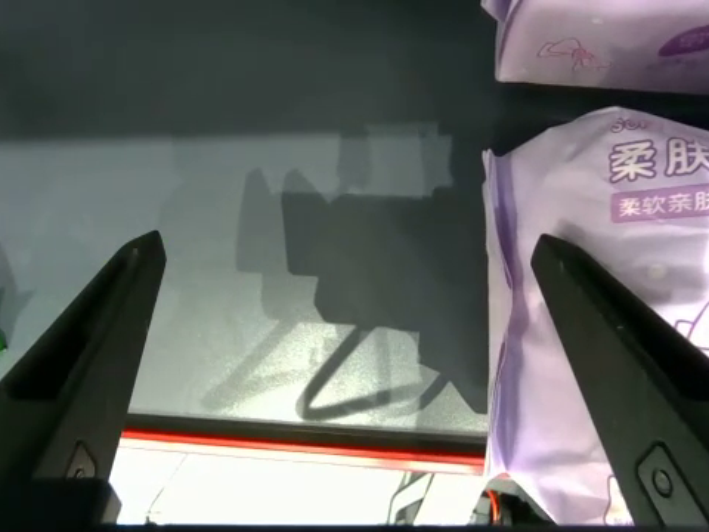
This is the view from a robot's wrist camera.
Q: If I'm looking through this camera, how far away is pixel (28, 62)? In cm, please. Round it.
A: Around 22 centimetres.
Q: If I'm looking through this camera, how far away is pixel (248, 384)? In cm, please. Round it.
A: Around 21 centimetres.
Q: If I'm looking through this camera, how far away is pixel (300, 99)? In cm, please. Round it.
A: Around 21 centimetres.
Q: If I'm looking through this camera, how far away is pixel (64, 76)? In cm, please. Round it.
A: Around 22 centimetres.
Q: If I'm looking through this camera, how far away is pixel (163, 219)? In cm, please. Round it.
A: Around 22 centimetres.
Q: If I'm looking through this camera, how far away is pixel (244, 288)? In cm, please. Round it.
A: Around 21 centimetres.
